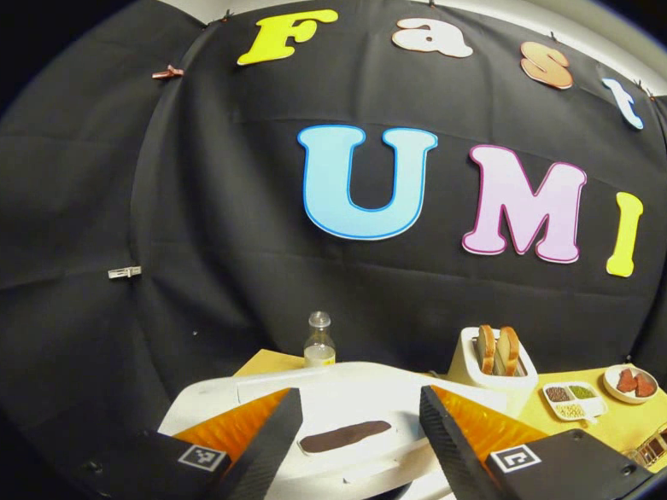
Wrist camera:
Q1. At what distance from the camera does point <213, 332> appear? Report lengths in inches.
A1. It's roughly 28.0 inches from the lens.

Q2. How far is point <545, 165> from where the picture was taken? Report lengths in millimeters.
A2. 505 millimeters.

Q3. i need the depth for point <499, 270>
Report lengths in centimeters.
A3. Depth: 56.0 centimeters.

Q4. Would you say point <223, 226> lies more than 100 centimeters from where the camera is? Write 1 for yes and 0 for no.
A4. 0

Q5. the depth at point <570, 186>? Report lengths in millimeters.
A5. Around 488 millimeters.

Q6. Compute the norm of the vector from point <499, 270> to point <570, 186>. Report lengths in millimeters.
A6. My estimate is 339 millimeters.

